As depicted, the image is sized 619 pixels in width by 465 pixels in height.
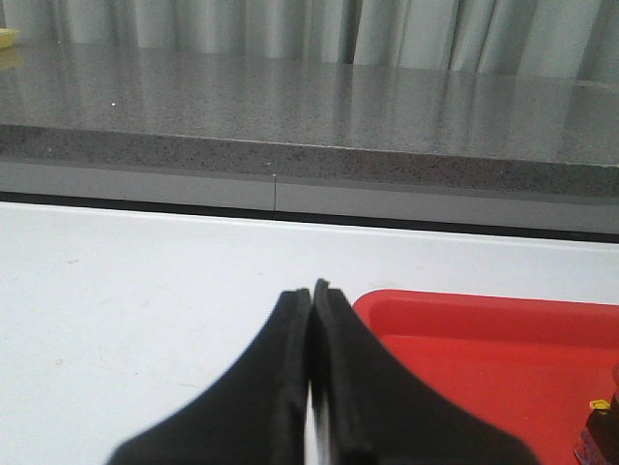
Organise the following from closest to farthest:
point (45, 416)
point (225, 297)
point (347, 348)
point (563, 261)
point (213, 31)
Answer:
1. point (347, 348)
2. point (45, 416)
3. point (225, 297)
4. point (563, 261)
5. point (213, 31)

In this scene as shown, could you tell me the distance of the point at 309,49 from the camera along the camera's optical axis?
109.8cm

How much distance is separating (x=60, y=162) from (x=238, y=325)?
1.046ft

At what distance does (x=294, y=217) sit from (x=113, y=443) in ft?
1.094

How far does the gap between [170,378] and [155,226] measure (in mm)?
237

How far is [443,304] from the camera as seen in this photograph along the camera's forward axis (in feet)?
1.279

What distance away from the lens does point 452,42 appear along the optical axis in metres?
1.064

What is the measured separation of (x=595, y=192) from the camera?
0.534 m

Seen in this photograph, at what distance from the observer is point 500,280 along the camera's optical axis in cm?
48.4

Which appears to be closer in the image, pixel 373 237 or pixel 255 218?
pixel 373 237

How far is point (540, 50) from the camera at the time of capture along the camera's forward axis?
1100 millimetres

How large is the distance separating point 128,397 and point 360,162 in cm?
32.9

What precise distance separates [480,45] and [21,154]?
3.040 ft

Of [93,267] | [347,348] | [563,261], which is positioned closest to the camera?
[347,348]

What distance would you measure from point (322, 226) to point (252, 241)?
9.0cm

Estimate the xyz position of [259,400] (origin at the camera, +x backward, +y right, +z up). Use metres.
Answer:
(-0.071, -0.008, -0.028)

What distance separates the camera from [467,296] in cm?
39.8

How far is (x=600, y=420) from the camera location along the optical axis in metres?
0.280

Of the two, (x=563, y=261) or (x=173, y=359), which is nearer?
(x=173, y=359)

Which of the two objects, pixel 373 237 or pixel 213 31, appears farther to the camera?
pixel 213 31

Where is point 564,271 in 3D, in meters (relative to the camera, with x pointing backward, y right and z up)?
(-0.504, 0.268, -0.064)

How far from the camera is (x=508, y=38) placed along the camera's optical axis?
1.066m

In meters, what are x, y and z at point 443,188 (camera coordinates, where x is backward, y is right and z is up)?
(-0.550, 0.154, 0.026)
